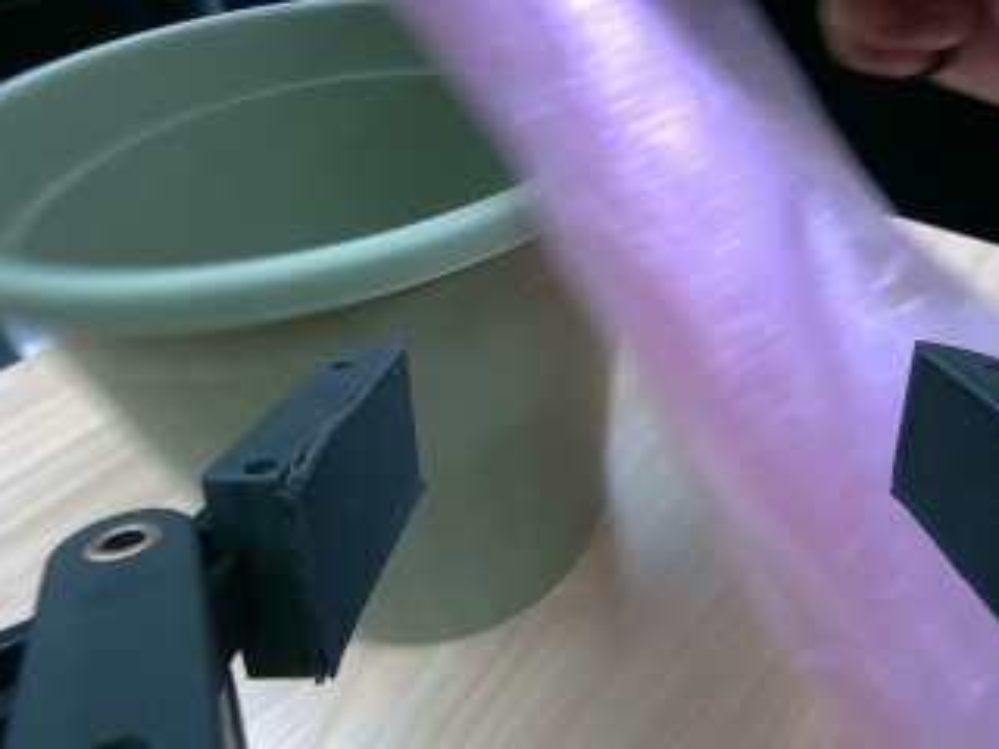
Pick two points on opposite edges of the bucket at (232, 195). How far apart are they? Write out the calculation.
Physical size ≈ 25.7 cm
Opposite edges: (51, 63), (600, 500)
Size in pixels = √((600 - 51)² + (500 - 63)²) = 702 px
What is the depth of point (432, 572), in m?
0.242
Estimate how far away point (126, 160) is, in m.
0.252
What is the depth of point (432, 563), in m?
0.239
